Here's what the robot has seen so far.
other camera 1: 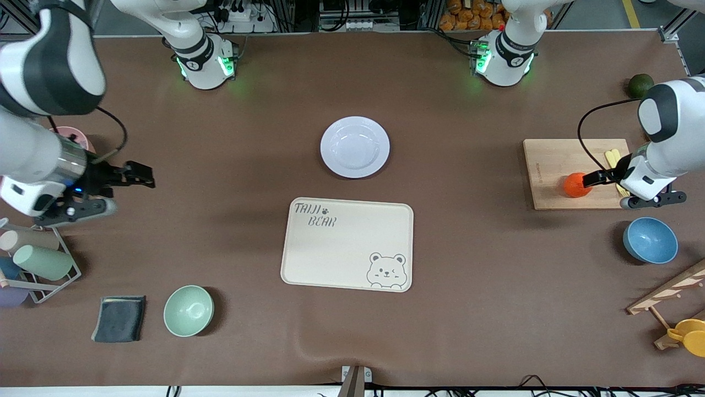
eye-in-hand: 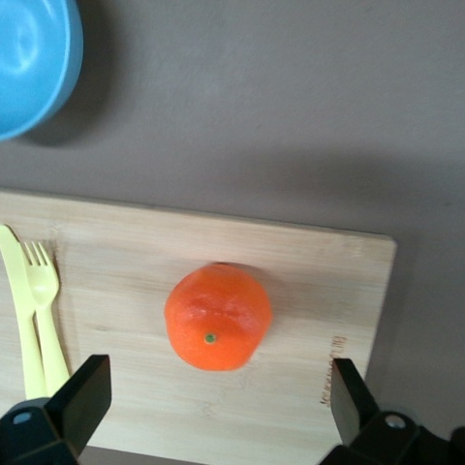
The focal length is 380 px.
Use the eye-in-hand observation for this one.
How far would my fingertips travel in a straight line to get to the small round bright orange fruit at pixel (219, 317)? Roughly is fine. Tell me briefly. Around 0.08 m, I'd say.
